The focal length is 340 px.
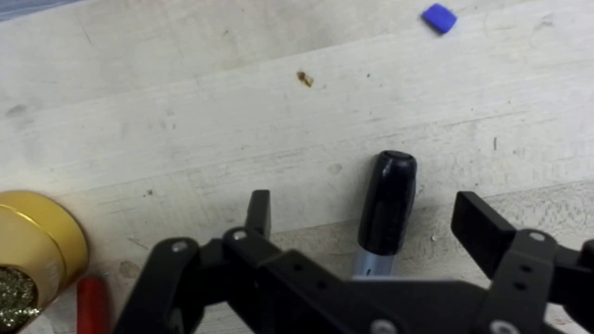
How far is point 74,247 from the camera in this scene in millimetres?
187

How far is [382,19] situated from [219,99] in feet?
0.281

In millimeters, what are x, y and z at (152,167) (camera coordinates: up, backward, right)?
(0, -182, -79)

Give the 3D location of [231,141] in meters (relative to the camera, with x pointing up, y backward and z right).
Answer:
(0.014, -0.176, -0.035)

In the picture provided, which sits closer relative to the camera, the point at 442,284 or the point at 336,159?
the point at 442,284

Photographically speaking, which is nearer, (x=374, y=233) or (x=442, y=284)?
(x=442, y=284)

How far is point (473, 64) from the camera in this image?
0.525 feet

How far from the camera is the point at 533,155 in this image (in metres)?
0.173

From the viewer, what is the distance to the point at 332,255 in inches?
7.70

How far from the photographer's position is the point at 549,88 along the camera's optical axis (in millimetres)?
162

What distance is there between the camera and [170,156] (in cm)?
18.0

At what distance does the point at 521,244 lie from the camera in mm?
111

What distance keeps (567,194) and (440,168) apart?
0.225ft

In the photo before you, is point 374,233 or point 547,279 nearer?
point 547,279

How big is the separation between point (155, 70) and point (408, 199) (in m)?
0.138

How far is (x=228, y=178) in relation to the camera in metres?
0.183

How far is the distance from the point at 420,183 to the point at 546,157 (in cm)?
6.3

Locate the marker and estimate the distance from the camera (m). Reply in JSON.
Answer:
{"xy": [386, 214], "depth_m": 0.163}
